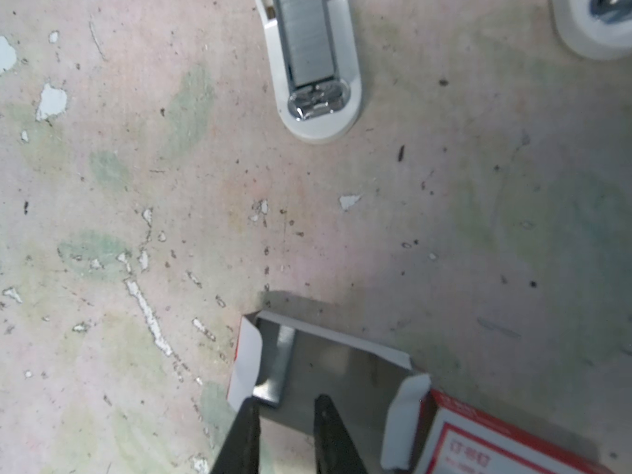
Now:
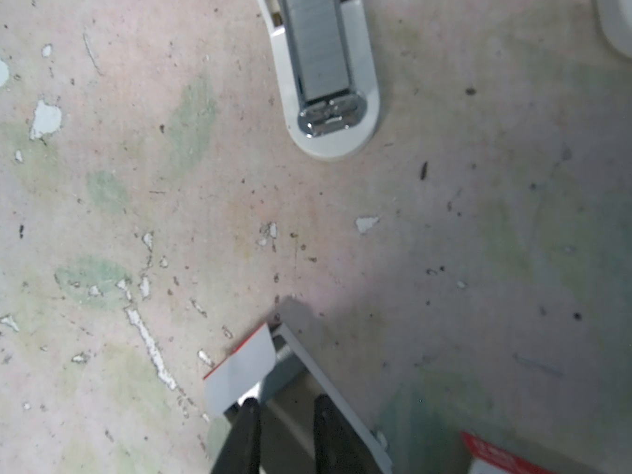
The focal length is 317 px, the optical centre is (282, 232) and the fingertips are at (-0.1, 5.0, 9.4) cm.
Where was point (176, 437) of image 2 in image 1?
[171, 400]
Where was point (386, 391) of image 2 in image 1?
[365, 354]
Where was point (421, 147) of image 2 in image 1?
[399, 131]
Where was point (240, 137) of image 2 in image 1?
[235, 120]
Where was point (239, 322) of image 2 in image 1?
[231, 292]
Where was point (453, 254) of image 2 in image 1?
[425, 229]
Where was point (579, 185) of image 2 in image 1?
[536, 167]
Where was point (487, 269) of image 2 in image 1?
[456, 242]
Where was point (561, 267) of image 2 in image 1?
[519, 241]
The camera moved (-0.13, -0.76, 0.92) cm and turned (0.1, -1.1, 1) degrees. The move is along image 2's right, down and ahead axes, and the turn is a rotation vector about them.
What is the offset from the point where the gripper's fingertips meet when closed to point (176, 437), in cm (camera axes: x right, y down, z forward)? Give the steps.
Match in image 1: (171, 400)
Lens distortion: small
With the camera's turn undone = (171, 400) rotated by (-0.1, 1.1, -1) degrees = (181, 401)
Parallax in y = 401 - 437 = -36 px
Pixels from centre = 401 - 232 = 169 px
Depth = (focal length * move down - pixels from centre * move ahead) / parallax = (317 * (-0.76) - 169 * 0.92) / (-36) = (-240.92 - 155.48) / (-36) = -396.4 / (-36) = 11.0 cm
Right of the camera ≈ -3.7 cm
Down from the camera ≈ 6.7 cm
Offset = (right, down, depth) - fingertips = (-3.7, 6.7, 11.0) - (-0.1, 5.0, 9.4) = (-3.6, 1.7, 1.6) cm
Between the fingers? no
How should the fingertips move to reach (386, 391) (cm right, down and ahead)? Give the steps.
Match in image 1: (365, 354)
Lens distortion: small
With the camera's turn undone = (365, 354) rotated by (-0.1, 1.1, -1) degrees = (374, 354)
Parallax in y = 354 - 391 = -37 px
Pixels from centre = 354 - 232 = 122 px
Depth = (focal length * move down - pixels from centre * move ahead) / parallax = (317 * (-0.76) - 122 * 0.92) / (-37) = (-240.92 - 112.24) / (-37) = -353.16 / (-37) = 9.5 cm
Right of the camera ≈ 3.1 cm
Down from the camera ≈ 4.5 cm
Offset = (right, down, depth) - fingertips = (3.1, 4.5, 9.5) - (-0.1, 5.0, 9.4) = (3.2, -0.5, 0.1) cm
Between the fingers? maybe
